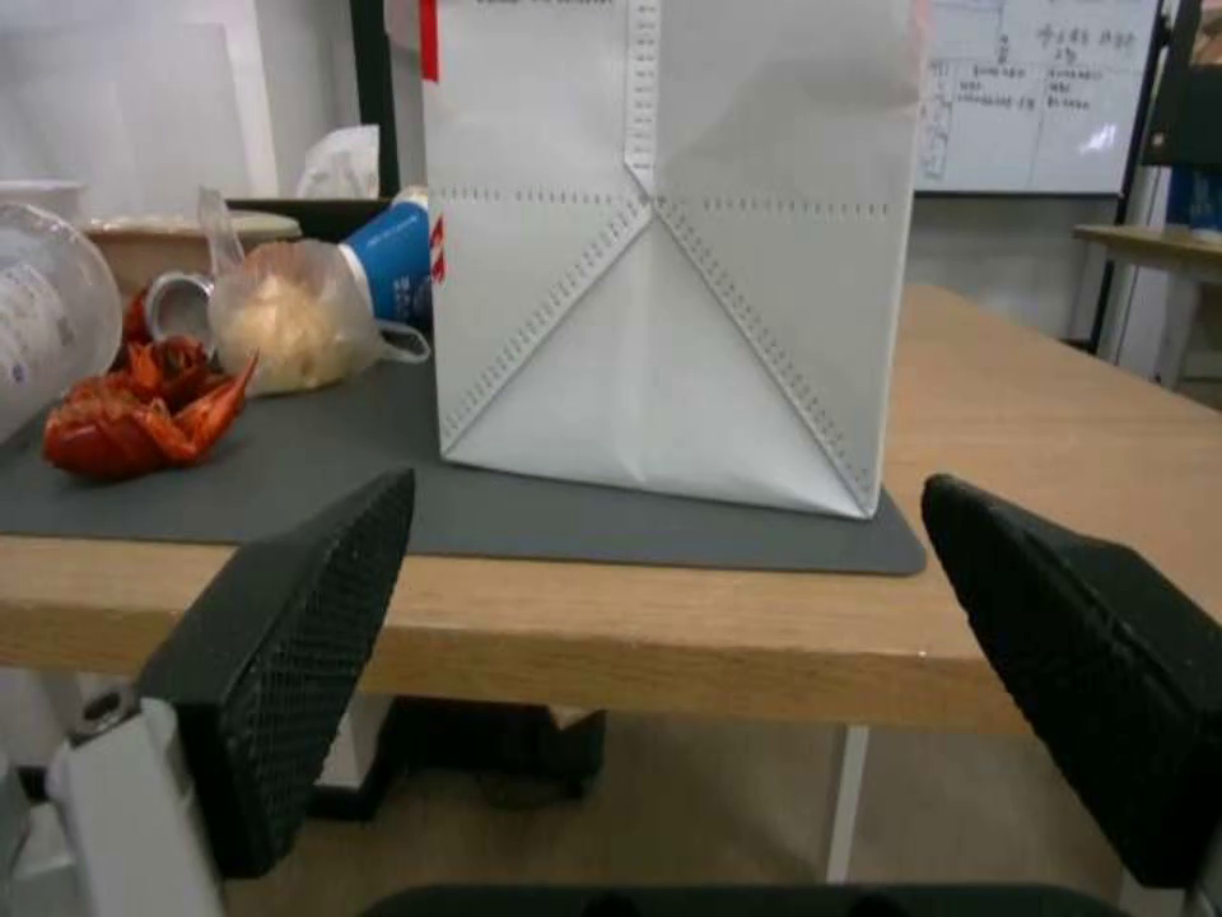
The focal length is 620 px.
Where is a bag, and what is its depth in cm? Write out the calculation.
Pixel: (672, 180)
Edges: (433, 258), (903, 258)
Apparent size = 903 - 433 = 470 px
Physical size ≈ 18.3 cm
Depth = focal length * physical size / apparent size = 620 * 18.3 / 470 = 24.1 cm
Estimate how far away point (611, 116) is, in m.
0.23
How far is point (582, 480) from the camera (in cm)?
25.9
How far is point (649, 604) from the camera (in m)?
0.18
